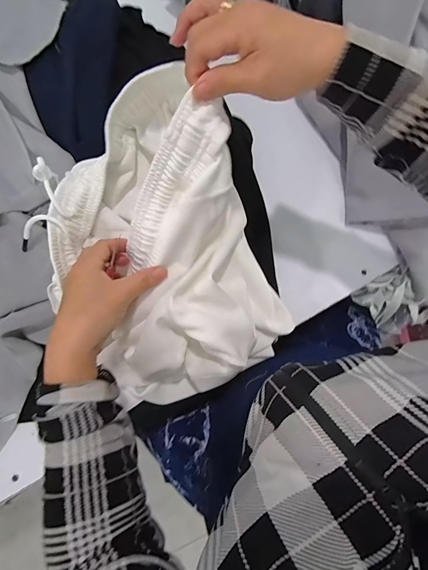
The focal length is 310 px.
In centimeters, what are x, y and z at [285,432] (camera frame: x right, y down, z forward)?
(5.5, 11.4, 23.9)

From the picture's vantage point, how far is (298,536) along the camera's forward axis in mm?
186

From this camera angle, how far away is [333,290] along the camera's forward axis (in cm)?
46.8

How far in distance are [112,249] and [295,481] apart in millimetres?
264

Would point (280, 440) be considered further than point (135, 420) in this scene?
No

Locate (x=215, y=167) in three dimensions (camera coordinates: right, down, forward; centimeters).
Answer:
(0.1, -10.7, 28.1)

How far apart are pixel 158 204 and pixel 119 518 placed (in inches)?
11.22

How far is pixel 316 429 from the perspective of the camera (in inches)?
9.07

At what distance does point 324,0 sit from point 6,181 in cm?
50.6

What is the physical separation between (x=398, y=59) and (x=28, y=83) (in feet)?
1.286

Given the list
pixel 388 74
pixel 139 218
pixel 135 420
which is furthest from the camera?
pixel 135 420

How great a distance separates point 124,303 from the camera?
305 mm

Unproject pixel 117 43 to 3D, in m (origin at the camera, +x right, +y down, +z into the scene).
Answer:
(-0.112, -0.280, 0.360)

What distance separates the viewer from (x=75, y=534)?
243 millimetres

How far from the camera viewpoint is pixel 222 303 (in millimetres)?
360

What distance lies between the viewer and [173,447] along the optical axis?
45.8 cm

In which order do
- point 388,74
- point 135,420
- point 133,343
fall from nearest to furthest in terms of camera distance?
point 388,74 < point 133,343 < point 135,420

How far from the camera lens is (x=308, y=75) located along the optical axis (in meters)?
0.231

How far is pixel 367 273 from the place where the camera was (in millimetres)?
475

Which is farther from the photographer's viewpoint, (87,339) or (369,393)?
(87,339)

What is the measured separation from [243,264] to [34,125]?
310 millimetres

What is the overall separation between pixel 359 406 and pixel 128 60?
431mm

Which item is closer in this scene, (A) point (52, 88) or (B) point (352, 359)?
(B) point (352, 359)
